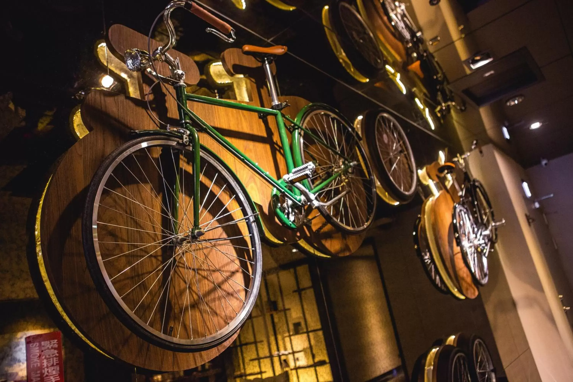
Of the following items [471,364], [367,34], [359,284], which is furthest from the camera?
[367,34]

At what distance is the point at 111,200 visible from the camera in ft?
5.16

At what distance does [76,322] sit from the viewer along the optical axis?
1.31 metres

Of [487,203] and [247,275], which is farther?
[487,203]

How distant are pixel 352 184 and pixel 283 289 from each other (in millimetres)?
1198

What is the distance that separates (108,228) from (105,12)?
1.07 metres

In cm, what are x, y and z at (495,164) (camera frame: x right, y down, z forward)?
(323, -41, 661)

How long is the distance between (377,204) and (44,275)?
2776 millimetres

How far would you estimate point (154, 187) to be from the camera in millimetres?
1765

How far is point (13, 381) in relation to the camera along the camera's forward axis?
3.94 ft

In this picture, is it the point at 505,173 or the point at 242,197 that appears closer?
the point at 242,197

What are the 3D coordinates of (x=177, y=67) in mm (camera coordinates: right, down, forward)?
(-490, -556, 1925)

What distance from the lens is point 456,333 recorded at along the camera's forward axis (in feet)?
12.6

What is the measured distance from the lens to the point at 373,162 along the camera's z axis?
3453 millimetres

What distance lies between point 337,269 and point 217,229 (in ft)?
3.23

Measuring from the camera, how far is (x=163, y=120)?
6.37ft

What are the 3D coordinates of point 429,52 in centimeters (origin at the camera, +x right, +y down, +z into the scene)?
(196, -190, 588)

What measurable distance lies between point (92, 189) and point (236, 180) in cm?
74

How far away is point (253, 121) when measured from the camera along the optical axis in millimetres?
2498

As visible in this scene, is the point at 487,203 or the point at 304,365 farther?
the point at 487,203

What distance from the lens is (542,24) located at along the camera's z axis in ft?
18.7

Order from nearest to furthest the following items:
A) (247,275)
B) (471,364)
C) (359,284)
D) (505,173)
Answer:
(247,275), (359,284), (471,364), (505,173)

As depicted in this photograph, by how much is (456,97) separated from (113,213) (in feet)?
20.3
